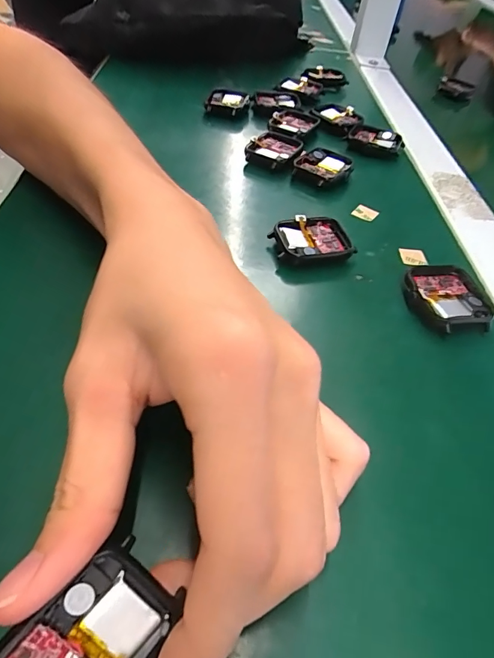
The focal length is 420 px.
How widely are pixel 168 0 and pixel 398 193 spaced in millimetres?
316

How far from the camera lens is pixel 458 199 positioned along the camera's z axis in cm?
31.3

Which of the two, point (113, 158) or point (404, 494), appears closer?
point (404, 494)

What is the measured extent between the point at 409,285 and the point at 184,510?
0.539 feet

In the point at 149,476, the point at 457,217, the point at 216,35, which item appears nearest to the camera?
the point at 149,476

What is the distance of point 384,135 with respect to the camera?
359 millimetres

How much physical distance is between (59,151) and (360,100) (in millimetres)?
351

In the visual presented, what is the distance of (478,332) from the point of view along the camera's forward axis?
0.702ft

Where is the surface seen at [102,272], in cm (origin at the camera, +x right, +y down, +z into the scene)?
(-5.2, -2.0, 14.9)

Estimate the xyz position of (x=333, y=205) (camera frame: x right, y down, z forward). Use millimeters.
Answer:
(64, -90, 305)

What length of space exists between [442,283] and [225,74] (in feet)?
1.191

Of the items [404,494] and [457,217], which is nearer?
[404,494]

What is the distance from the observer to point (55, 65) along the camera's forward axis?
26.0 cm

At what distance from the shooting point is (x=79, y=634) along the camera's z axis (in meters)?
0.108

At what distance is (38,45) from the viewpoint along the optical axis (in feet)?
0.895

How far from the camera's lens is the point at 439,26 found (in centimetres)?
145.7

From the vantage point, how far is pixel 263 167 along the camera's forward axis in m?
0.324

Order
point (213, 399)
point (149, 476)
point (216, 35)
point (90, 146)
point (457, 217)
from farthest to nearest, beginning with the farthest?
point (216, 35) > point (457, 217) > point (90, 146) > point (149, 476) > point (213, 399)

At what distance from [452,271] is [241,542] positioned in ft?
0.666

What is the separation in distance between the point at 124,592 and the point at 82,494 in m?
0.029

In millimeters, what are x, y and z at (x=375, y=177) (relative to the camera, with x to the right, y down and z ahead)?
(103, -121, 334)

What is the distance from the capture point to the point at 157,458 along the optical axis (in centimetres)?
14.7

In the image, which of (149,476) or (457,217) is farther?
(457,217)
